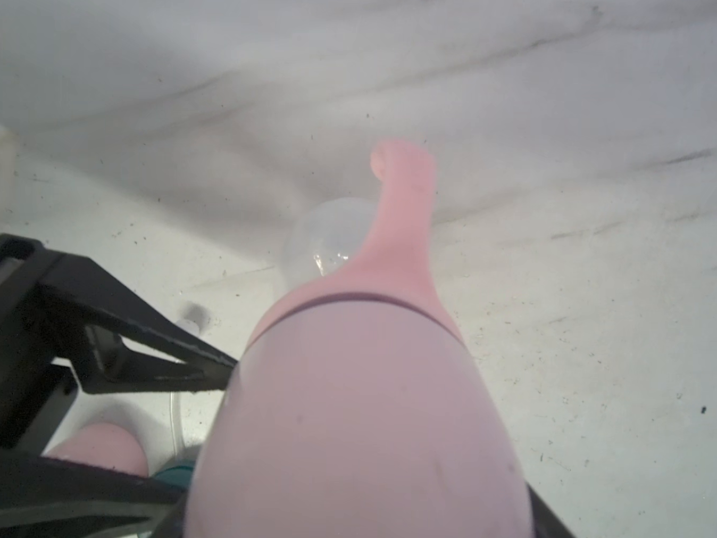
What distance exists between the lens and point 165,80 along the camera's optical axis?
255mm

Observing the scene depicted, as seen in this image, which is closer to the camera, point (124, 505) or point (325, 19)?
point (124, 505)

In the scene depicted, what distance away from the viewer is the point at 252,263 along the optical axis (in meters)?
0.25

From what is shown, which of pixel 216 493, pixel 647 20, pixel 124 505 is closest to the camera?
pixel 216 493

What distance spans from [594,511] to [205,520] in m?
0.29

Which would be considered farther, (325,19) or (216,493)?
(325,19)

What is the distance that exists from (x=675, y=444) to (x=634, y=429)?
28 mm

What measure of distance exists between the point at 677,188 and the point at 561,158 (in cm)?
7.6

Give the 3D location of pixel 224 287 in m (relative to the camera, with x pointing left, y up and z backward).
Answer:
(0.097, -0.013, -0.256)

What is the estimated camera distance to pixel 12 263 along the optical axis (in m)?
0.14

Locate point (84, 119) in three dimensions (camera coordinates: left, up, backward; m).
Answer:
(0.199, 0.101, -0.259)

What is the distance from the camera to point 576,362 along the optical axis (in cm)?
24.4

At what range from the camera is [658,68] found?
0.24m

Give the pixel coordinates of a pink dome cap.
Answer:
[357,462]

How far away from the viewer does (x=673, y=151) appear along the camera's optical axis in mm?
238

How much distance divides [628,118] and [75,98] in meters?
0.38

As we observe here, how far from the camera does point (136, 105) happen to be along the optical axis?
256mm

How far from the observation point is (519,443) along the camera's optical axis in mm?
247
